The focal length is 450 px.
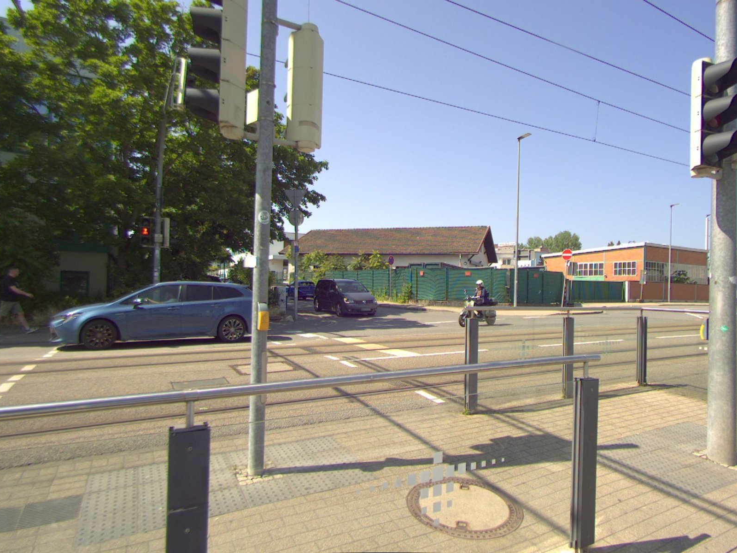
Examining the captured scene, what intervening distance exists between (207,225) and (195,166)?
4108 millimetres

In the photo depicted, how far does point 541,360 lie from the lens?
7542 millimetres

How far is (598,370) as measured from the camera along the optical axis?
264 inches

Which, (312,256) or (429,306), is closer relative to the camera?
(429,306)

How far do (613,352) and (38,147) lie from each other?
14857 millimetres

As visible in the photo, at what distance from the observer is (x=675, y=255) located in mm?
48162

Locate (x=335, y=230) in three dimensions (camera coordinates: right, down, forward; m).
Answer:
(-3.87, -5.21, 53.90)

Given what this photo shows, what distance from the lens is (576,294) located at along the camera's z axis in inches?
1519

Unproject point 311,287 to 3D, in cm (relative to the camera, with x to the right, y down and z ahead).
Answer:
(-405, 79, 3270)

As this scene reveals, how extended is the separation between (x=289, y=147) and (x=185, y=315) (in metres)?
8.15

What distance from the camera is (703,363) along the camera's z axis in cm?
361

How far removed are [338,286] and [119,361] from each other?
13.5 meters

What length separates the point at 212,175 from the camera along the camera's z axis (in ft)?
55.8

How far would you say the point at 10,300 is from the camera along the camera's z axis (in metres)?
12.2

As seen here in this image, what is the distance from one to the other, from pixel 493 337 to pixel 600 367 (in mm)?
3924

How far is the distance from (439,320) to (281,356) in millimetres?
10557

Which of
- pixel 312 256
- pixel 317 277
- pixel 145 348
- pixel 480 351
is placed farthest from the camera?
pixel 312 256

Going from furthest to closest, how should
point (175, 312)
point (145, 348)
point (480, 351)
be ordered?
point (175, 312) > point (145, 348) > point (480, 351)

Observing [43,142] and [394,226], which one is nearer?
[43,142]

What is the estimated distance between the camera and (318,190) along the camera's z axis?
2479 centimetres

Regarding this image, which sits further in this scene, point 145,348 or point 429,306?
point 429,306

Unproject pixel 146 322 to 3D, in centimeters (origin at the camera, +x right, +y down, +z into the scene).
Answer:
(-486, 97, 1016)

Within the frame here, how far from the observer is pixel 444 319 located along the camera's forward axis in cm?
1793
